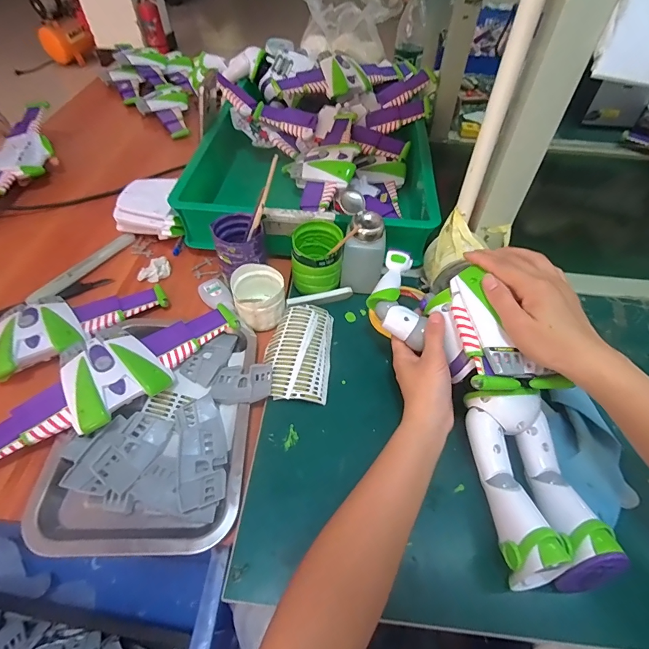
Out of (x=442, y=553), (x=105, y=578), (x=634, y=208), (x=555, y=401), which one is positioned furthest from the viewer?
(x=634, y=208)

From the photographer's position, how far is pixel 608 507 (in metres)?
0.351

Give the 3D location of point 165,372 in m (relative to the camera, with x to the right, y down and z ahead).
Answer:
(-0.171, 0.051, 0.406)

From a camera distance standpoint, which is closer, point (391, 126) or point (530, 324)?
point (530, 324)

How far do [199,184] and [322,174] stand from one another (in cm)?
18.7

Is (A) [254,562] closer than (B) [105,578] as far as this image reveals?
Yes

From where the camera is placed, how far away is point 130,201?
54.3cm

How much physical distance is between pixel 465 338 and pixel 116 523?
0.363m

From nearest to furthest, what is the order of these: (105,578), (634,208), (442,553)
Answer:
(442,553) < (105,578) < (634,208)

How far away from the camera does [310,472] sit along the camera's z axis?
14.54 inches

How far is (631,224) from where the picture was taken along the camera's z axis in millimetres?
1272

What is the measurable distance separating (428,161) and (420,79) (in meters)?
0.277

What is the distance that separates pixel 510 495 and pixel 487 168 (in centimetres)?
34.1

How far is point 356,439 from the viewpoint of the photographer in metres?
0.388

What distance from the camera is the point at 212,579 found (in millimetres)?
366

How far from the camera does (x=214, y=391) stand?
422 mm

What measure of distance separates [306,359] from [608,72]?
386 mm

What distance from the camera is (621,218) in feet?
4.175

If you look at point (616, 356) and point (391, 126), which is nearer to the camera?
point (616, 356)

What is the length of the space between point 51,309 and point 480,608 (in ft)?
1.790

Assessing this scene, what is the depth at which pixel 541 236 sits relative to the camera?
1.538 meters

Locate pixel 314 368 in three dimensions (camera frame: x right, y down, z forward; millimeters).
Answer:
(-11, 49, 422)

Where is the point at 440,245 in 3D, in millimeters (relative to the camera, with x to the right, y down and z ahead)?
(142, -96, 459)
